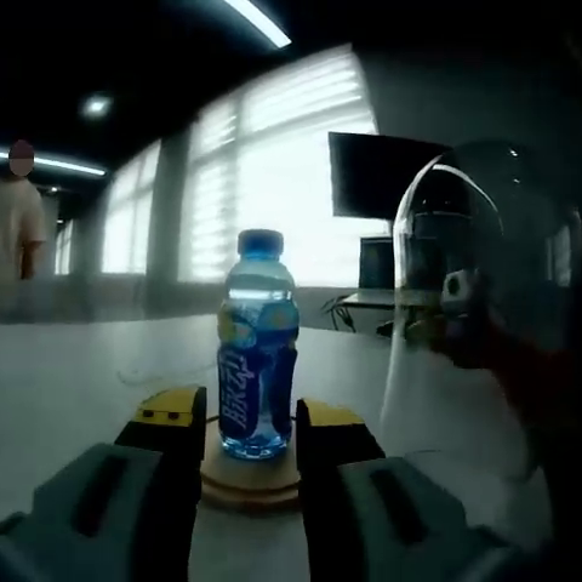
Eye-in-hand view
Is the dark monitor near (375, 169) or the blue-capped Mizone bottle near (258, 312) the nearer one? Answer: blue-capped Mizone bottle
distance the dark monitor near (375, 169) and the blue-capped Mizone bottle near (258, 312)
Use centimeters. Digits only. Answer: 95.8
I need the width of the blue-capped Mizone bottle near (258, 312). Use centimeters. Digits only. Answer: 6.1
